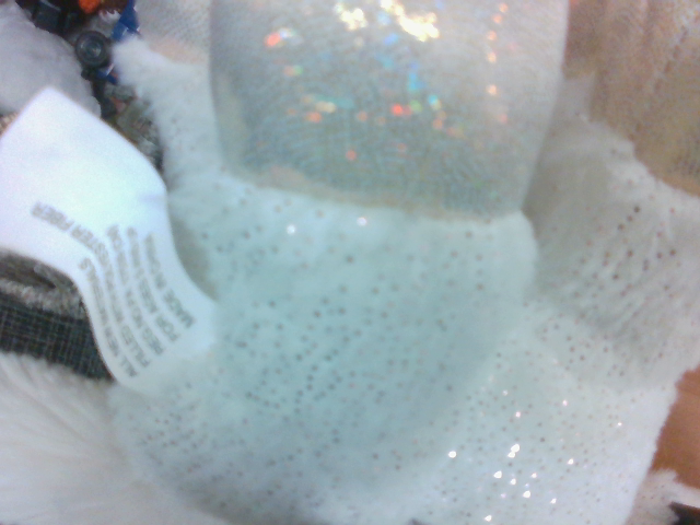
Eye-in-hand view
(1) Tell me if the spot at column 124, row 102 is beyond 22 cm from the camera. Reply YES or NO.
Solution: YES
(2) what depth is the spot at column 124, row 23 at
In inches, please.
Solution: 19.1 in
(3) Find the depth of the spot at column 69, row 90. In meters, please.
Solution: 0.475 m
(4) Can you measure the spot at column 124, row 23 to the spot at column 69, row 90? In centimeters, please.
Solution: 6.3 cm
